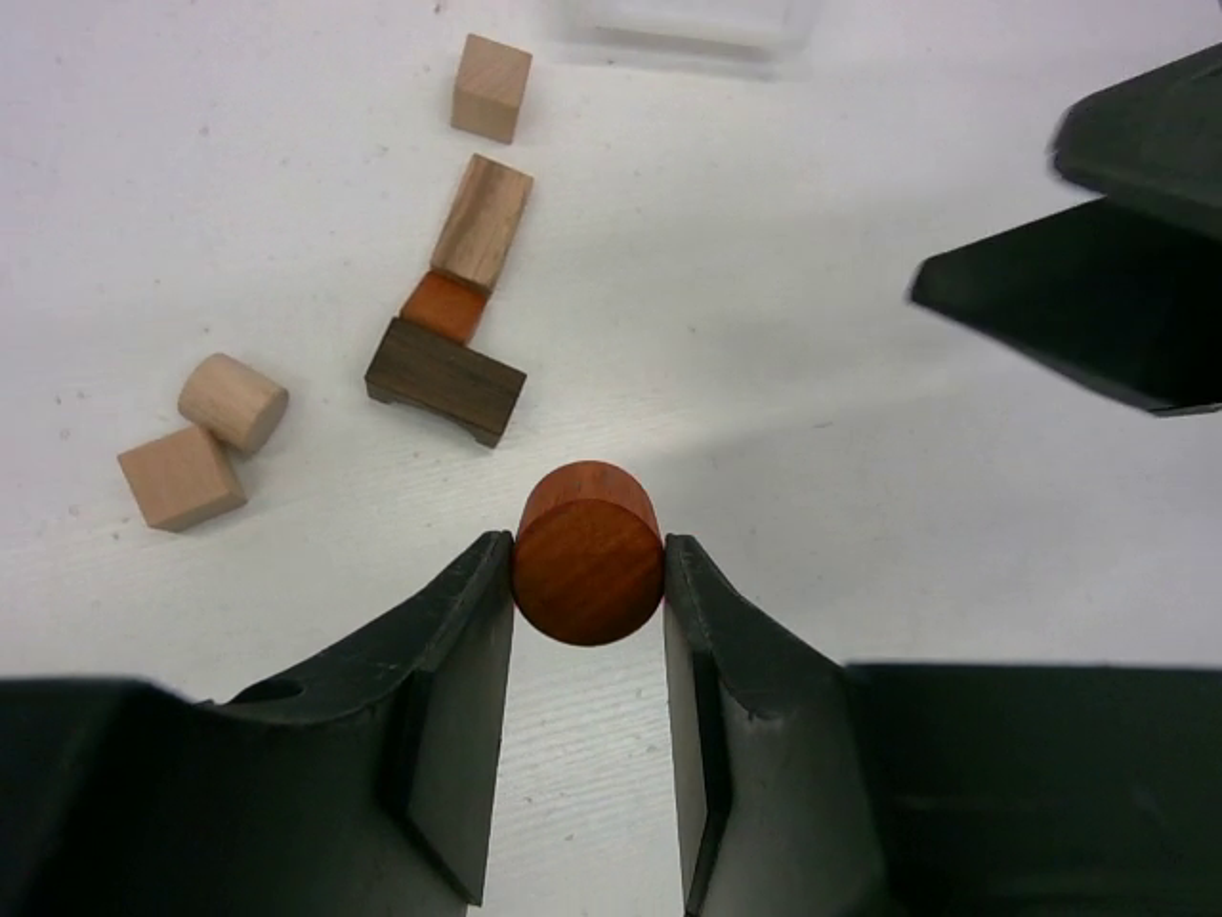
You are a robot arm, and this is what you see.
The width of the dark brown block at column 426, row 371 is 0.029 m.
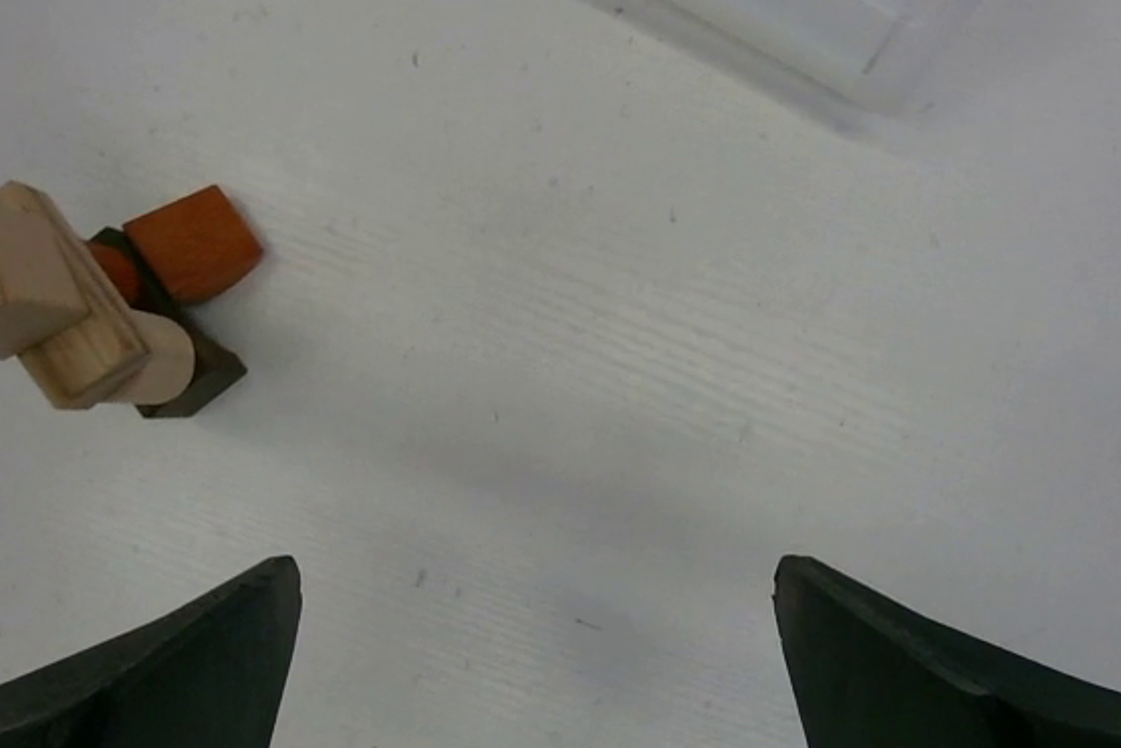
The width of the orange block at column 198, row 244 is 0.035 m.
